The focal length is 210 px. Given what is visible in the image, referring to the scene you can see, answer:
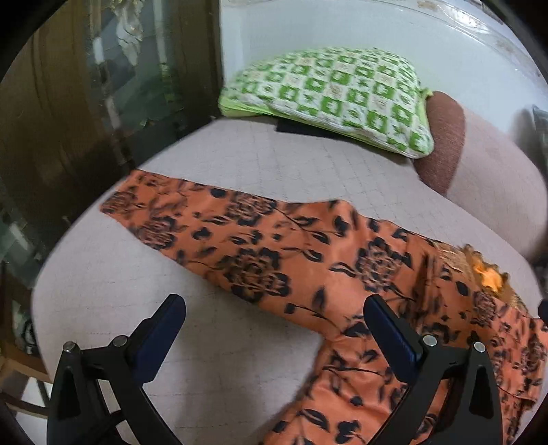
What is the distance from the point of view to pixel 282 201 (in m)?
0.298

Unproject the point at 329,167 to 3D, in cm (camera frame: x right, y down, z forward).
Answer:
(10.4, -12.6, 36.6)

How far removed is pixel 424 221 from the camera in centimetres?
29.6

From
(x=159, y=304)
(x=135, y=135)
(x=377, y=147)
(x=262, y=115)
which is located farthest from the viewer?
(x=135, y=135)

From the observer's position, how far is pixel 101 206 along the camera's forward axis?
0.993 feet

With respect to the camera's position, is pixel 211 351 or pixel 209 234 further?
pixel 209 234

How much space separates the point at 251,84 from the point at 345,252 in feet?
1.413

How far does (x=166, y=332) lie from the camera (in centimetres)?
8.3

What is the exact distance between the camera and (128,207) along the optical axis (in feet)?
0.955

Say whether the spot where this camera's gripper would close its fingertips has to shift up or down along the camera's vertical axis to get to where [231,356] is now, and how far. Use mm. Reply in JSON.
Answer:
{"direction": "down", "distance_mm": 78}

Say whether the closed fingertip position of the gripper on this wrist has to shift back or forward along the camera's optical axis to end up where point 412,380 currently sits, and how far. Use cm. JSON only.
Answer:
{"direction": "back", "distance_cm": 7.9}

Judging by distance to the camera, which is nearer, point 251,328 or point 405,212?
point 251,328

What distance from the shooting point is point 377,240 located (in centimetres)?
24.7

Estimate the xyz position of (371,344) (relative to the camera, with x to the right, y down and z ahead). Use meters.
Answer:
(0.092, 0.102, 0.163)

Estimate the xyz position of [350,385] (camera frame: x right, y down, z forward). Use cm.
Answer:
(6.6, 12.9, 13.8)

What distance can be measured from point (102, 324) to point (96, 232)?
0.585 ft

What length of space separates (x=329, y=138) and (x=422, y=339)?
1.474 ft

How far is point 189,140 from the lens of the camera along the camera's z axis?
1.502 ft

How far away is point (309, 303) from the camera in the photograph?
0.634ft

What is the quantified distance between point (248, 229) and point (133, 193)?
0.769 feet

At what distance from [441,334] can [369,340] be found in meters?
0.094

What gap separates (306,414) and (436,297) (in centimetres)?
18.4

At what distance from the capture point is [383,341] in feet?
0.264

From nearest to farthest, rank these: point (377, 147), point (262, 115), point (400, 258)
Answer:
1. point (400, 258)
2. point (377, 147)
3. point (262, 115)

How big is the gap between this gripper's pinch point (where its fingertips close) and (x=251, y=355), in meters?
0.089

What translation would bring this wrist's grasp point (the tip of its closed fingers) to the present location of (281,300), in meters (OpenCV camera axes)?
(0.008, 0.026, 0.061)
